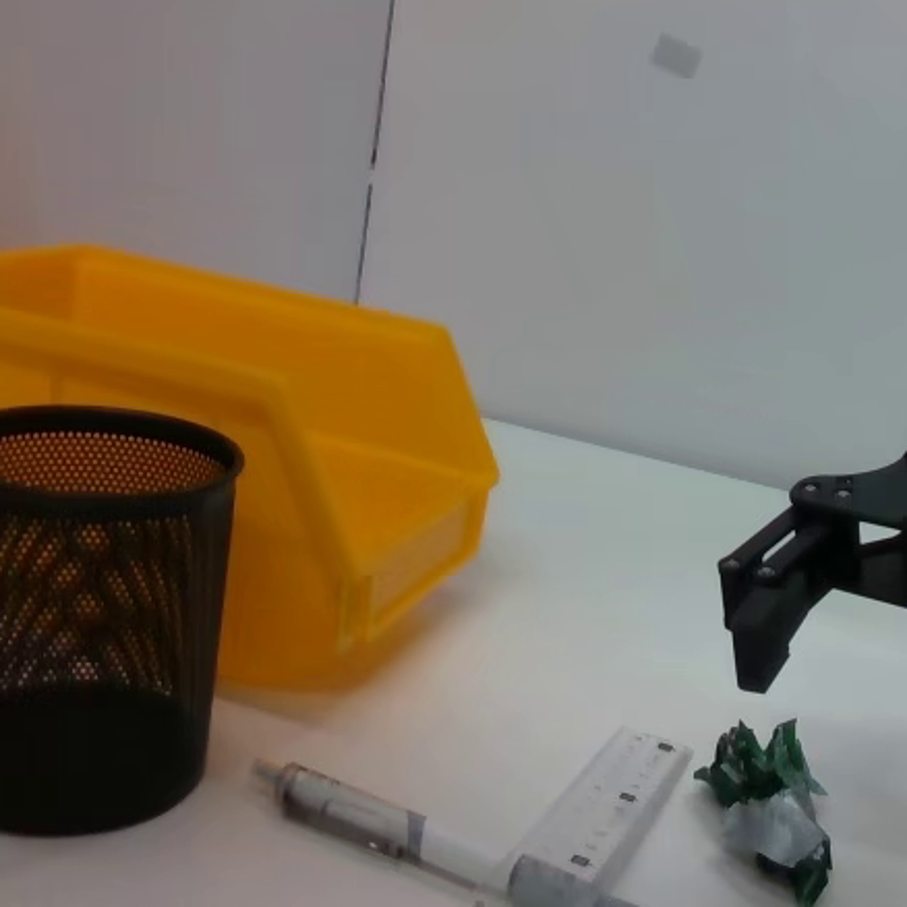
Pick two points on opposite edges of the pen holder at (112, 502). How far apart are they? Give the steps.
Actual span ≈ 12.8 cm
Edge pixels: (116, 411), (116, 827)
Span in the image = 827 - 411 = 416 px
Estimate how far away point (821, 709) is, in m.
0.523
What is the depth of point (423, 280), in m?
0.893
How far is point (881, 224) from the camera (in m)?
0.802
